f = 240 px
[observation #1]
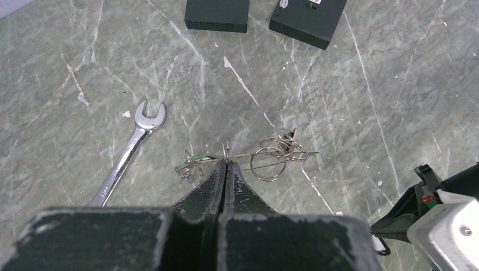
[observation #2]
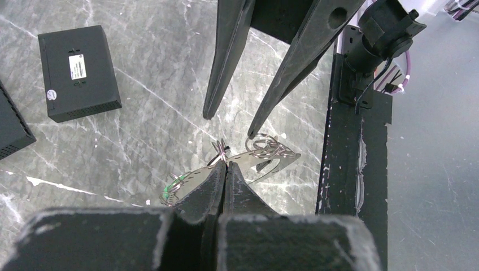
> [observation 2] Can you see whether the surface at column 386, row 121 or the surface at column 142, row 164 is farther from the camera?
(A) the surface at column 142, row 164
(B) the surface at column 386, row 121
(B)
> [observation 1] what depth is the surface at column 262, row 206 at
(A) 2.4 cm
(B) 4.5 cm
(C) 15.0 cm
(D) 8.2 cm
(D)
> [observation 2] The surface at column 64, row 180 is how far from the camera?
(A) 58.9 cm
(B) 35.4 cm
(B)
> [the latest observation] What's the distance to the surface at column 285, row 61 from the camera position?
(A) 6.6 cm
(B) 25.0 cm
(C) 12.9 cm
(C)
